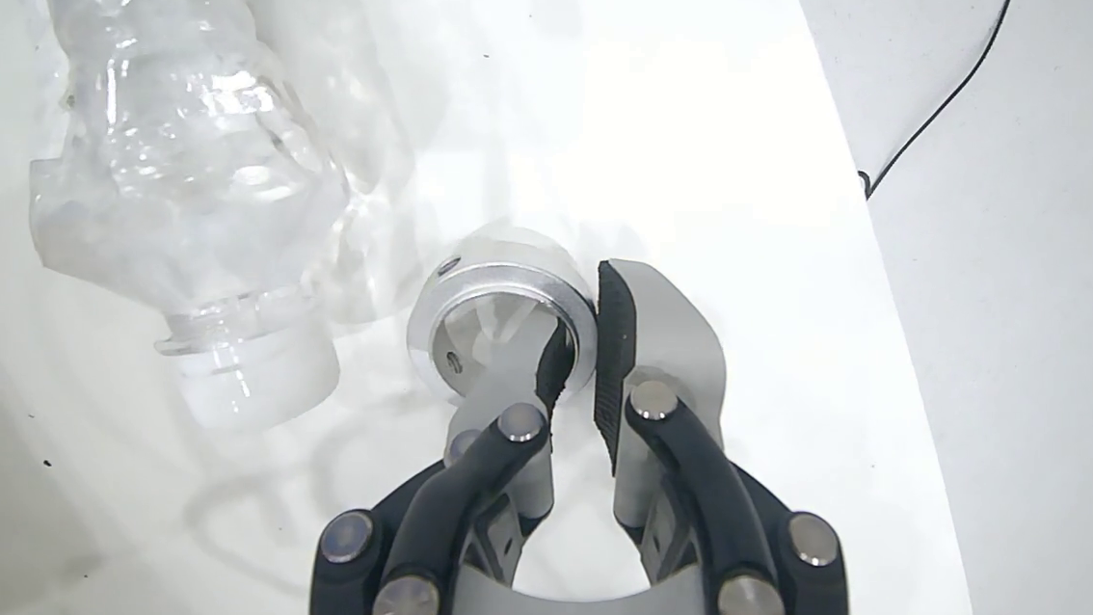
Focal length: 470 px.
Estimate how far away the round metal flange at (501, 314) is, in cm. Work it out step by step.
Physical size ≈ 4.5 cm
Opposite edges: (408, 320), (593, 310)
Size in pixels = √((593 − 408)² + (320 − 310)²) = 185 px
Depth = focal length × physical size ÷ size in pixels = 470 × 4.5 ÷ 185 = 11.4 cm
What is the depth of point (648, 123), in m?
0.125
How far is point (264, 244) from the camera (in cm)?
8.8
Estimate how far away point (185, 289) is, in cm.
8.4
